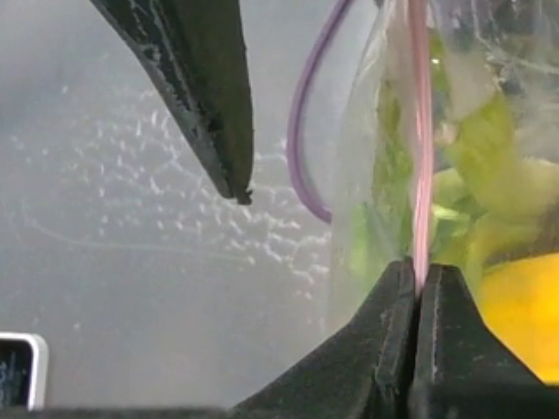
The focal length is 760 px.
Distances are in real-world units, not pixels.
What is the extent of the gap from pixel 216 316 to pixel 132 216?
0.102m

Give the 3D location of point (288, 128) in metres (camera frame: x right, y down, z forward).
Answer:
(0.008, -0.056, 0.538)

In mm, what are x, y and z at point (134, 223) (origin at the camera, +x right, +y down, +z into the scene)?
(-100, 10, 587)

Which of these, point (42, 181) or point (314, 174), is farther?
point (42, 181)

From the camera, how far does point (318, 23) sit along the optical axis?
543mm

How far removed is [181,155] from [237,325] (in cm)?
13.1

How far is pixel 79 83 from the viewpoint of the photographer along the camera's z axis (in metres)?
0.629

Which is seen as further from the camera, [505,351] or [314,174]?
[314,174]

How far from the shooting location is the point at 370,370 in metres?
0.090

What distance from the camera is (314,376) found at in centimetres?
9.0

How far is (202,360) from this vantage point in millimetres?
546

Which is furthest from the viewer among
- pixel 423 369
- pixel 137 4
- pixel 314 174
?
pixel 314 174

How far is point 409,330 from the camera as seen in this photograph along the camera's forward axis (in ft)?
0.347

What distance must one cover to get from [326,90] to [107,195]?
184 mm

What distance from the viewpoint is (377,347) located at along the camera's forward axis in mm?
98

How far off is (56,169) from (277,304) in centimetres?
21.3

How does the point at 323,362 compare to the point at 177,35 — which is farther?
the point at 177,35

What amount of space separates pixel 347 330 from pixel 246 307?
0.435m

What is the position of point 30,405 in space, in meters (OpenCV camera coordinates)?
(-0.169, 0.138, 0.592)

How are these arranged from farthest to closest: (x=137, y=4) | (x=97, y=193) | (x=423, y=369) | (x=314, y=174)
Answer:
(x=97, y=193), (x=314, y=174), (x=137, y=4), (x=423, y=369)

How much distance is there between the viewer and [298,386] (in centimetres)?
8.7

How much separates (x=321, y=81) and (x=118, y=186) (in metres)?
0.173

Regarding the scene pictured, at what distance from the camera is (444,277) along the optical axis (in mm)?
127
